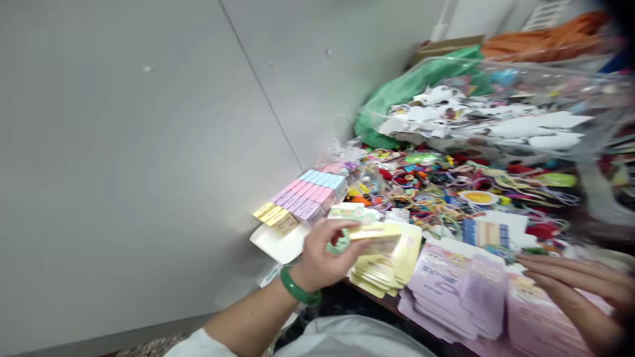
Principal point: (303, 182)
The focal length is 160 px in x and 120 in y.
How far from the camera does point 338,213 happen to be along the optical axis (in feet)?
1.357

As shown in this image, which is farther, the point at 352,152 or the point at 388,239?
the point at 352,152

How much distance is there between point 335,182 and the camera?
0.440m

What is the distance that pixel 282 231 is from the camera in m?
0.412

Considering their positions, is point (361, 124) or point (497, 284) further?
point (361, 124)

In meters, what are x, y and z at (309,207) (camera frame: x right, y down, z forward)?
(0.016, 0.083, 0.395)

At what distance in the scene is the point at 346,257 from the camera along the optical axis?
191 millimetres

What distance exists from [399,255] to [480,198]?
27.1 centimetres

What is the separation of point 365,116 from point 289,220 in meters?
0.577

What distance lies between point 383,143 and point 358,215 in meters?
0.399

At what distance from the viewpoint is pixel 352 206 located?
419 millimetres

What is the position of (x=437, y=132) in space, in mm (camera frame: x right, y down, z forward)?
(364, -180, 420)

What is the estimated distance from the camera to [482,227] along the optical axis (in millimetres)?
310

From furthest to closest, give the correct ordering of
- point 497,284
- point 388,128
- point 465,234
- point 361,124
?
1. point 361,124
2. point 388,128
3. point 465,234
4. point 497,284

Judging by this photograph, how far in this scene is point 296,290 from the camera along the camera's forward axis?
20.5 centimetres

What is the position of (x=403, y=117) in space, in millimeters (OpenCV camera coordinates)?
(323, -280, 502)

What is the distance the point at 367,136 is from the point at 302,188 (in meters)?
0.406

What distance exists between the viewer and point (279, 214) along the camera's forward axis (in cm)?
40.4

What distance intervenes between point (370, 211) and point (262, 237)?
0.986 ft

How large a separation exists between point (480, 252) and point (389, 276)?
0.169 m

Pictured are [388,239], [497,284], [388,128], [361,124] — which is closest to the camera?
[388,239]

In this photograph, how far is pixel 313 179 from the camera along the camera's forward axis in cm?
48.0
